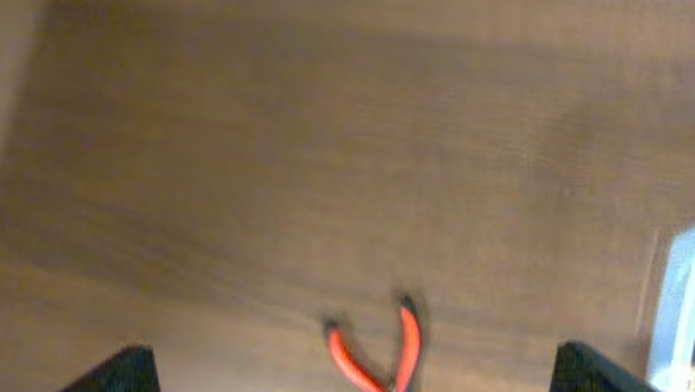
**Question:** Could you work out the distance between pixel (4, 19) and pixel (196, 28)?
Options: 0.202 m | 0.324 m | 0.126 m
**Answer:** 0.202 m

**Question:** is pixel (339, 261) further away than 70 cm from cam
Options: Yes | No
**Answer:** No

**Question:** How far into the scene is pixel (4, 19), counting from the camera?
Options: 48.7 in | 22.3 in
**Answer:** 22.3 in

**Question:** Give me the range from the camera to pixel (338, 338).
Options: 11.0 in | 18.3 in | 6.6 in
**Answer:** 18.3 in

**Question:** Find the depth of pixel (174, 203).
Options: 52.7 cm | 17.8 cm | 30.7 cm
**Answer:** 52.7 cm

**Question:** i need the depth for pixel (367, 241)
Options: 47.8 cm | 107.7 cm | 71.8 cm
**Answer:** 47.8 cm

